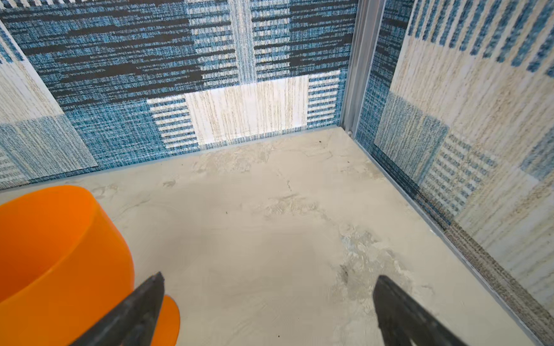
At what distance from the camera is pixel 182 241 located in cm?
29.9

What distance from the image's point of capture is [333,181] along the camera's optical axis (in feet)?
1.224

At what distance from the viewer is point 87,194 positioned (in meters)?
0.140

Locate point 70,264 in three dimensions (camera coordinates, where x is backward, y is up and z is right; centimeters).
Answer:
(-10.8, -4.5, -10.8)

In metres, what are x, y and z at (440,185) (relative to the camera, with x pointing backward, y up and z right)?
(-0.341, -0.017, 0.251)

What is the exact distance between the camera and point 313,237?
0.300 meters

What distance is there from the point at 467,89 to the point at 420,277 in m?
0.223

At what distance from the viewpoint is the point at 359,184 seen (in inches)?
14.44

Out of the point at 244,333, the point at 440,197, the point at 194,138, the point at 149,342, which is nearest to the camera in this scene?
the point at 149,342

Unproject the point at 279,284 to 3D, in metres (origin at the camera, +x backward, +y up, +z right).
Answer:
(-0.256, -0.124, 0.002)

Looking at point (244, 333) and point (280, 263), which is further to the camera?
point (280, 263)

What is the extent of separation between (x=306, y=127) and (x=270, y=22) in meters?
0.221

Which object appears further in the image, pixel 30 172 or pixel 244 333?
pixel 30 172

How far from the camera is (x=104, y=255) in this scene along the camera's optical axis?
130 mm

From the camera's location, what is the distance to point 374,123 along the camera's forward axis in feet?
1.501

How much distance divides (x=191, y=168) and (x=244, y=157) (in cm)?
10.5

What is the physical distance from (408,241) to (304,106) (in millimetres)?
319

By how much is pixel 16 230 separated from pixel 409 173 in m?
0.489

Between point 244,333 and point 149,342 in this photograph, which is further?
point 244,333

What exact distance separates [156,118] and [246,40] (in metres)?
0.225

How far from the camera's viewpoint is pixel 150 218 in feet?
1.075

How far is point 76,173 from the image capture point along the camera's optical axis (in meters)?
0.434

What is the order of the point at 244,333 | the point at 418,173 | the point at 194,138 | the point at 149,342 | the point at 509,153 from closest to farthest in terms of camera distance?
the point at 149,342, the point at 244,333, the point at 509,153, the point at 418,173, the point at 194,138
